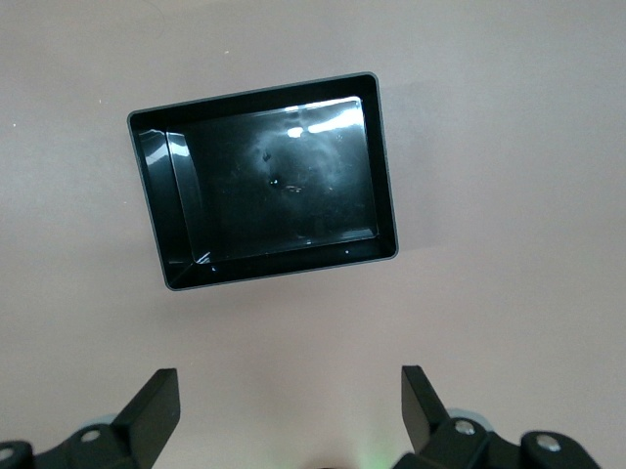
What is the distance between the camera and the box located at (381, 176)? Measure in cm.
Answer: 52.7 cm
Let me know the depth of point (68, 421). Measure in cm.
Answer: 66.8 cm
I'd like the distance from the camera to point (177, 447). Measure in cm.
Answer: 67.5 cm
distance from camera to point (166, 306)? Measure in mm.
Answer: 627 mm
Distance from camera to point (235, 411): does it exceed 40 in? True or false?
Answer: False
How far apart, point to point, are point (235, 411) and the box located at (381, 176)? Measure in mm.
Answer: 475 mm
